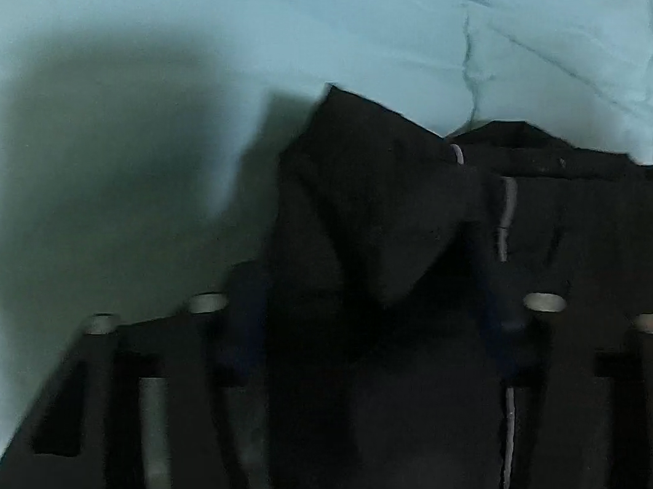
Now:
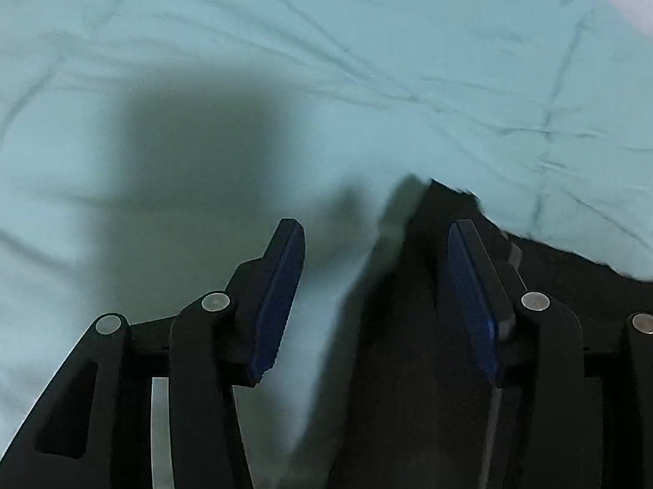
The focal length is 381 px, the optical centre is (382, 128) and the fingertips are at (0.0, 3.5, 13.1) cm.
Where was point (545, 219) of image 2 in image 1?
[479, 58]
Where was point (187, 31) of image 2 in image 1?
out of view
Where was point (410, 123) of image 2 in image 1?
out of view
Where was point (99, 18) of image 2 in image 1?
out of view
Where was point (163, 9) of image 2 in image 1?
out of view
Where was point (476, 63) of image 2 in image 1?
out of view
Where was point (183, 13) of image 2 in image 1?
out of view
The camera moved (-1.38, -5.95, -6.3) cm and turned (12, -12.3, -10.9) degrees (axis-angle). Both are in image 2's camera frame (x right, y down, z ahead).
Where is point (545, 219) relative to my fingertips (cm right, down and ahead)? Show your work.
Match in image 1: (479, 58)
Lens distortion: too large to triangulate
Depth by eye: about 33.4 cm
Right of the camera: about 15.6 cm
Down from the camera: about 8.7 cm
From the fingertips = (right, down, depth) - fingertips = (15.6, 8.7, 33.4) - (0.0, 3.5, 13.1) = (15.6, 5.2, 20.3) cm
If I closed now, would that point be between the fingertips? no
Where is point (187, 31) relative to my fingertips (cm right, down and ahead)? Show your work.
Match in image 1: out of view, so can't triangulate
Depth by eye: about 25.4 cm
Right of the camera: about -14.7 cm
Down from the camera: about -7.3 cm
From the fingertips = (right, down, depth) - fingertips = (-14.7, -7.3, 25.4) - (0.0, 3.5, 13.1) = (-14.7, -10.8, 12.3) cm
If I closed now, would that point be between the fingertips? no
